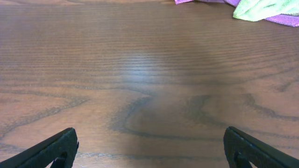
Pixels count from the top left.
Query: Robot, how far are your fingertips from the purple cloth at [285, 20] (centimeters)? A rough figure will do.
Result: 31 centimeters away.
